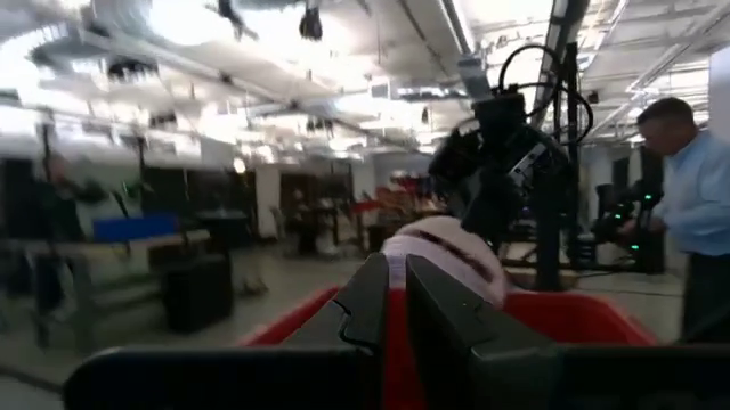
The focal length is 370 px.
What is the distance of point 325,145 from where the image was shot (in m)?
6.026

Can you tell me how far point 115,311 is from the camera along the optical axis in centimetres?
337.5

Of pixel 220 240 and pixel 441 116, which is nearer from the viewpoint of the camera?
pixel 220 240

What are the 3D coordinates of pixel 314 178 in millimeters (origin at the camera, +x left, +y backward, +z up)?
(871, -6043, 494)

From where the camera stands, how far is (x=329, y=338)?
0.197 ft

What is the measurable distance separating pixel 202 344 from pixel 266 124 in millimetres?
3801

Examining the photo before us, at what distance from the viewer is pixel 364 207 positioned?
6024 mm

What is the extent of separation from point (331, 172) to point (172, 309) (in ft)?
10.732

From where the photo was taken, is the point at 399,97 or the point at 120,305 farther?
the point at 399,97

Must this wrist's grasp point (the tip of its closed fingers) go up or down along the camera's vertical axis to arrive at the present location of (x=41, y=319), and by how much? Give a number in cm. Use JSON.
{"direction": "down", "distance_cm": 96.0}

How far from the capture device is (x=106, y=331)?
129.92 inches

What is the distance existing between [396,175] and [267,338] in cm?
558.8

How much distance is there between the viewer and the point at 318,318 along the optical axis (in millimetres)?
67

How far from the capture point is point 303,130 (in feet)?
19.688

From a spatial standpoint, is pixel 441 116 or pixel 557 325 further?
pixel 441 116

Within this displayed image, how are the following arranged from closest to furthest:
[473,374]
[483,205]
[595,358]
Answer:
[595,358]
[473,374]
[483,205]

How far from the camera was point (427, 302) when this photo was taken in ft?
0.261

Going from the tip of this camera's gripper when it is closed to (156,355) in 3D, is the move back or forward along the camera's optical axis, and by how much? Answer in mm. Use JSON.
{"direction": "back", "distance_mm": 75}

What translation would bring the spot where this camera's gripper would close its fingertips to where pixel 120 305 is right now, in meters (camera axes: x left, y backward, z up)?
(2.321, -3.311, -0.892)

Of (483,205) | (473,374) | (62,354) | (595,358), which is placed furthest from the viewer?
(62,354)

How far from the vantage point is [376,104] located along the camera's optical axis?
5878 mm

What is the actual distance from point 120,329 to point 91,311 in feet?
1.081

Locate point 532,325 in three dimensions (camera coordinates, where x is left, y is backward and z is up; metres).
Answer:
(-0.229, -0.512, -0.163)

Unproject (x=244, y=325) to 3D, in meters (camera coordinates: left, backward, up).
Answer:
(1.171, -3.506, -1.112)

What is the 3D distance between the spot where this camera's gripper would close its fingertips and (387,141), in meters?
5.980

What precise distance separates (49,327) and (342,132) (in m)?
4.333

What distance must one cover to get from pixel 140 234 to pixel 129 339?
92.4 centimetres
